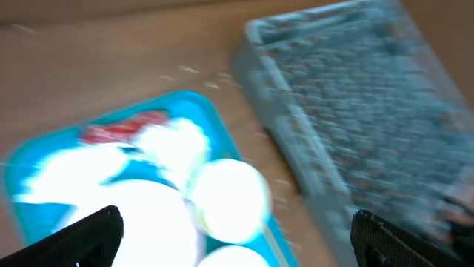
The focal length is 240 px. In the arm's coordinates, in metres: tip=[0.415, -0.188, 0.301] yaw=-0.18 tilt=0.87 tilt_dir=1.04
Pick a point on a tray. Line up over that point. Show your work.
Tray: pixel (38, 217)
Going straight down, the gripper lands at: (160, 219)
Gap right in the picture ≈ -0.150 m
Gap up in the picture ≈ 0.000 m
Picture right, in the arm's axes = (cos(yaw), sin(yaw)) = (cos(-0.18), sin(-0.18)) = (0.984, -0.179)
Picture up, in the arm's axes = (-sin(yaw), cos(yaw)) = (0.179, 0.984)
Move = gap right × picture right + gap up × picture up = -0.150 × (0.984, -0.179) + 0.000 × (0.179, 0.984) = (-0.148, 0.027) m
Goal = tip + move = (0.415, -0.188) + (-0.148, 0.027) = (0.267, -0.161) m
Length of the move = √((-0.148)² + 0.027²) = 0.150 m
Lined up already (within 0.02 m)? 0.150 ≥ 0.02, so no
